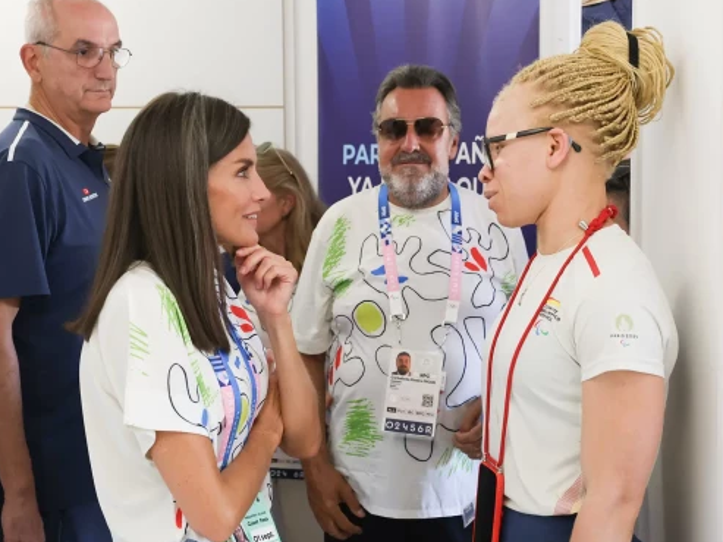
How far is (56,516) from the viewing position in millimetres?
2186

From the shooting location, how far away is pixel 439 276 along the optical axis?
7.93ft

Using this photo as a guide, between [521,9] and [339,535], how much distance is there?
1.93 m

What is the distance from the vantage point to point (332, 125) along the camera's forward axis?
3.45 meters

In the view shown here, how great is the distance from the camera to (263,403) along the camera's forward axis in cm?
163

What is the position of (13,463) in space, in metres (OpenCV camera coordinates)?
(-0.79, 0.44, 2.09)

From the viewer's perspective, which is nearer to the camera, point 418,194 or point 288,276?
point 288,276

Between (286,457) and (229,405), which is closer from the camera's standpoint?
(229,405)

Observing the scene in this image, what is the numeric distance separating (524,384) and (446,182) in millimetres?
1197

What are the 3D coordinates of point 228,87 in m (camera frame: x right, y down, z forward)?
(-0.51, -0.70, 3.52)

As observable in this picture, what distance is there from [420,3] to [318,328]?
1.42 meters

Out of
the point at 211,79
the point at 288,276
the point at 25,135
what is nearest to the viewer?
the point at 288,276

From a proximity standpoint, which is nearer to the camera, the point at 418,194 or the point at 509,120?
the point at 509,120

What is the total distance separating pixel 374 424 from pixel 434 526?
302 mm

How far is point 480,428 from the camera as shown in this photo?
2312 millimetres

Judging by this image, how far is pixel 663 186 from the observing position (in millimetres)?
1715

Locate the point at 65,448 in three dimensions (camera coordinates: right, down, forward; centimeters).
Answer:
(-71, 43, 220)

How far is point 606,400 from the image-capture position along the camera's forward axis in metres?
1.29

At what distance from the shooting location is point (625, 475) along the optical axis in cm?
129

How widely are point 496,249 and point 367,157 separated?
3.42 ft

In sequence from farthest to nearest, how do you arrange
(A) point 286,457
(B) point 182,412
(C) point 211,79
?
(C) point 211,79
(A) point 286,457
(B) point 182,412

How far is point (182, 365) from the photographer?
1.40 m

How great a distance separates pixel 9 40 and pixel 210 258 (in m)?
2.33
